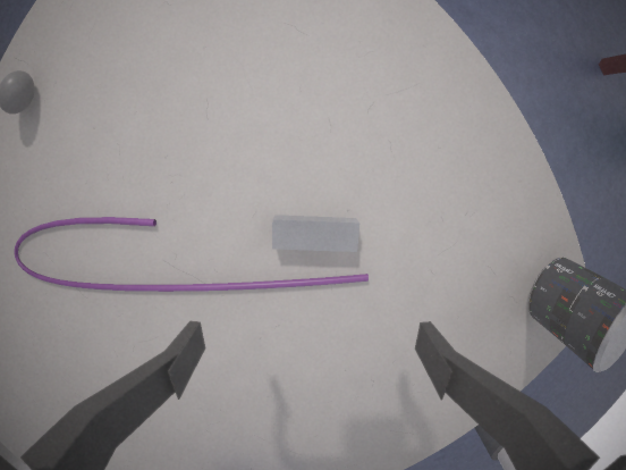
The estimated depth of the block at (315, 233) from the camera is 190 mm.
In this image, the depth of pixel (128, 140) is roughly 180 mm.
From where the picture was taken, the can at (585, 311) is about 153 mm away.
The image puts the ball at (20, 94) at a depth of 135 mm.
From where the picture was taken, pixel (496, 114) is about 182 mm away.
